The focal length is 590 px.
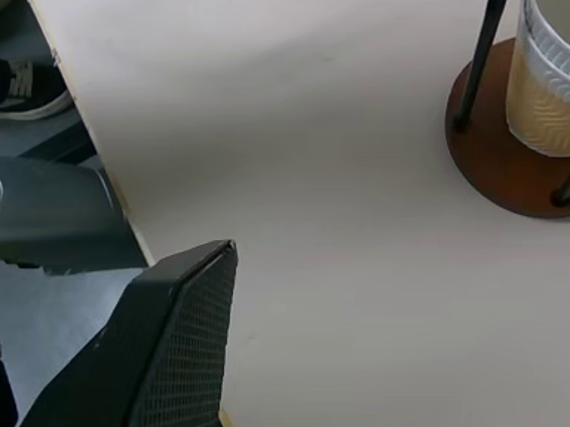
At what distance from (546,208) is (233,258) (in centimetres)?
24.2

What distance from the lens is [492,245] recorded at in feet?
0.990

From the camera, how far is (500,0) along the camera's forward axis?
0.224m

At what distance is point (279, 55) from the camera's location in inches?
13.92

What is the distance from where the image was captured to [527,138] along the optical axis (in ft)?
0.968

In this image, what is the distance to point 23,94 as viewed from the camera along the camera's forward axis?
4.040 feet

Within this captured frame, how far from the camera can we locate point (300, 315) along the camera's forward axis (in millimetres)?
310

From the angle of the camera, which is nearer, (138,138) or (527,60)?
(527,60)

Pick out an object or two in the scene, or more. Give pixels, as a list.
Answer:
- wire cup holder (503,159)

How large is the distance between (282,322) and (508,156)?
0.150 m

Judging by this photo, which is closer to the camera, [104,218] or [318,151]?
[318,151]

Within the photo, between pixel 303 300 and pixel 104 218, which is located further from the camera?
pixel 104 218

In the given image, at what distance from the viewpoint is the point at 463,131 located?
31.5 centimetres

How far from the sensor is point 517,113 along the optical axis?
0.284 meters

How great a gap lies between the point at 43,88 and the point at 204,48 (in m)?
1.001

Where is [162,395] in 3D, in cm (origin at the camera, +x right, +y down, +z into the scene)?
(-1.4, 2.1, 6.9)

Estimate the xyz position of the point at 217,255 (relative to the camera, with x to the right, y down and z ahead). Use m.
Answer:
(-0.011, 0.007, 0.096)

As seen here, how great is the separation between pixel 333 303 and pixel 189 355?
235 mm
